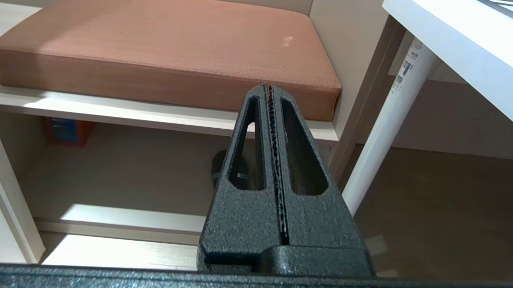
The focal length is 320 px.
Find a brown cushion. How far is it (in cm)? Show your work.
Position in the image: (176, 42)
Opposite edges: (8, 30), (332, 67)
Size in pixels = √((332 − 8)² + (67 − 30)²) = 326 px
True size ≈ 65.6 cm
Distance from the camera = focal length × true size ÷ size in pixels = 320 × 65.6 ÷ 326 = 64.4 cm
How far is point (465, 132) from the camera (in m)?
1.26
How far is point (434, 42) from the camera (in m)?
0.34
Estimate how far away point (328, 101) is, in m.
0.63
